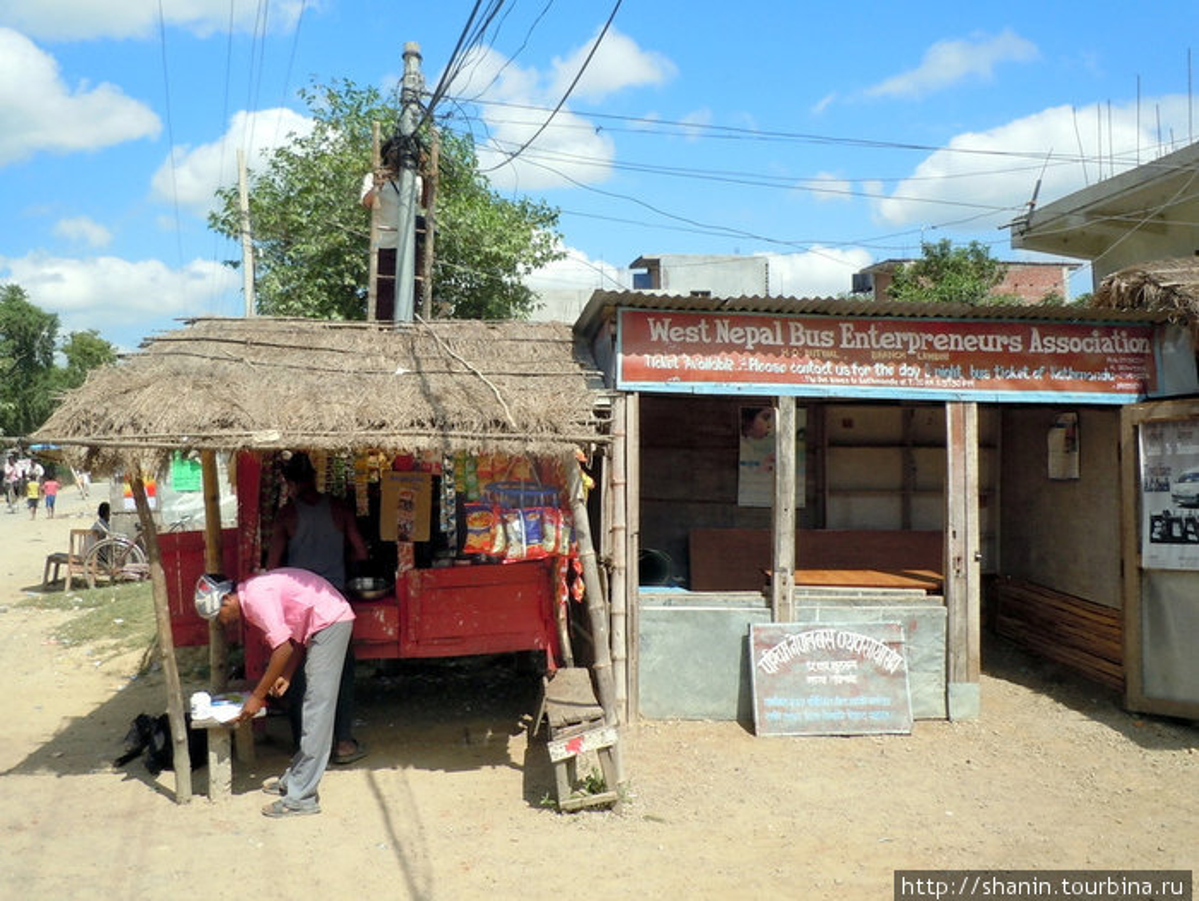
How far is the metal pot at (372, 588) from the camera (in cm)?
686.7
